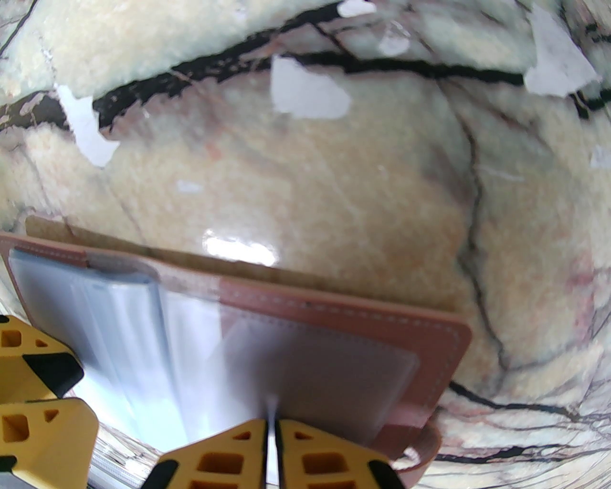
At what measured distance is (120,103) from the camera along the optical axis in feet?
0.205

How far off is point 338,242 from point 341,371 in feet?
0.104

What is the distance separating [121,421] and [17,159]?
0.119m

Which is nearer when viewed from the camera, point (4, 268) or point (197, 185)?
point (197, 185)

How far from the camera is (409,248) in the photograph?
2.36 inches

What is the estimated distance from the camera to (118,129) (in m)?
0.065

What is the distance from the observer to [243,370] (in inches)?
3.15

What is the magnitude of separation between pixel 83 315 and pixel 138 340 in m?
0.022

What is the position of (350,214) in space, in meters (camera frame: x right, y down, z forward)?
(0.014, -0.006, 0.060)

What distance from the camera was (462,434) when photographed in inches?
3.11

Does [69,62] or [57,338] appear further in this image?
[57,338]

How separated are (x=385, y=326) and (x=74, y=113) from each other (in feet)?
0.305

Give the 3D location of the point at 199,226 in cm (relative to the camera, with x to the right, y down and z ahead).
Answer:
(-1.7, -0.5, 7.0)

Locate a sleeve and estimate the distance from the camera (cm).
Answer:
(324, 367), 7.2 cm

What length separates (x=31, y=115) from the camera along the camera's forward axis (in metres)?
0.071

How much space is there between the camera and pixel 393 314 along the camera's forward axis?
0.062 metres

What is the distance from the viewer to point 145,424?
0.368ft

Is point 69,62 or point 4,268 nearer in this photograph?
point 69,62
